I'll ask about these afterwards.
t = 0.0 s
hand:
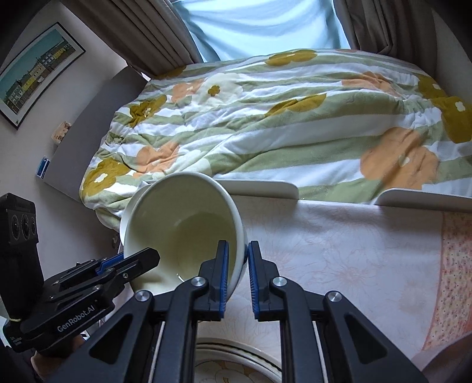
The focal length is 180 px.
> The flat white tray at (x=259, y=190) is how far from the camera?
About 224 millimetres.
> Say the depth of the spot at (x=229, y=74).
About 733 millimetres.
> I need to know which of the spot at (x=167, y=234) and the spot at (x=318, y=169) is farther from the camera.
The spot at (x=318, y=169).
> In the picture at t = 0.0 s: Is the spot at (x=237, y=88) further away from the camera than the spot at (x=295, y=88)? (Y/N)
Y.
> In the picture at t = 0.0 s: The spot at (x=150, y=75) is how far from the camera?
About 1071 millimetres.
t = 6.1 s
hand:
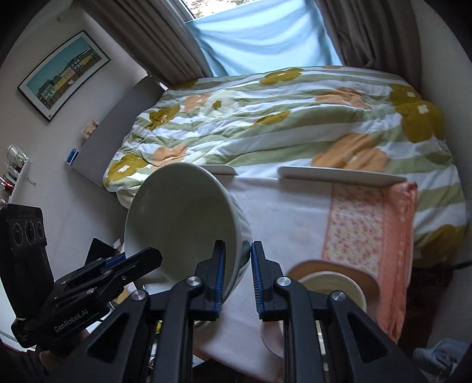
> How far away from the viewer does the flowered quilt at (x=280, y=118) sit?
About 612 millimetres.
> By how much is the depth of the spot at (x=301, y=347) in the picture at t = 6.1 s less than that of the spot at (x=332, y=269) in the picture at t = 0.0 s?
129 millimetres.
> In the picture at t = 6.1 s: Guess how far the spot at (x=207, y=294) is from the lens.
About 68 millimetres.
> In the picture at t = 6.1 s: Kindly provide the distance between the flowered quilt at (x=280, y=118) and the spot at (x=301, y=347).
About 688 millimetres.
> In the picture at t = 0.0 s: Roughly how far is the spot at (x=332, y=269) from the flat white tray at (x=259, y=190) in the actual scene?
About 128 millimetres.
